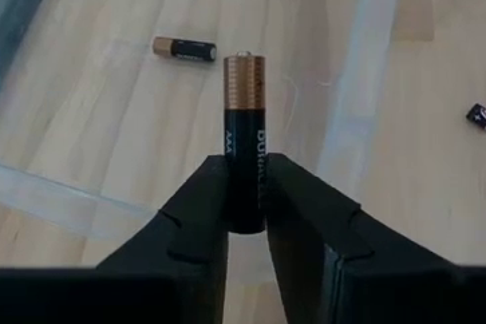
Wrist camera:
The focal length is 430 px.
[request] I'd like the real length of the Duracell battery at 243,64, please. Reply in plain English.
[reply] The estimated length of the Duracell battery at 243,64 is 0.043 m.
